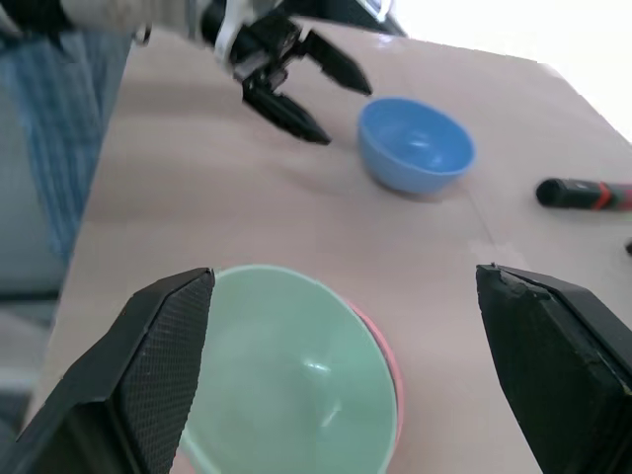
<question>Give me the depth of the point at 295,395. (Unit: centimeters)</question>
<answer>25.8 cm.</answer>
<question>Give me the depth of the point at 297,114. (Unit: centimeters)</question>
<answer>31.7 cm.</answer>
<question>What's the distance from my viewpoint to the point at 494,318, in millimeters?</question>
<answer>90 mm.</answer>
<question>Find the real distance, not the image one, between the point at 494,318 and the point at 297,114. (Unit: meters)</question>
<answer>0.262 m.</answer>
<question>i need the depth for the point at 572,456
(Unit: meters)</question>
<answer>0.064 m.</answer>
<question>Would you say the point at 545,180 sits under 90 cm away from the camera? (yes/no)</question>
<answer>Yes.</answer>
